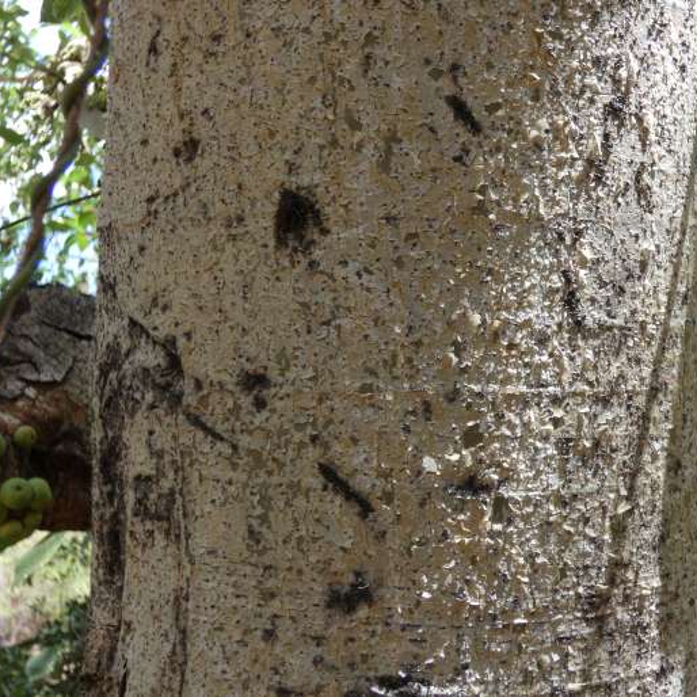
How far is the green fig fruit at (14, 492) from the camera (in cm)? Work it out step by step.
Edge pixels: (0, 494), (33, 494)
Real span ≈ 3.7 cm
Span in pixels = 33 - 0 = 33 px
Focal length ≈ 970 px
Depth = focal length · real span / span in pixels = 970 · 3.7 / 33 = 108.8 cm
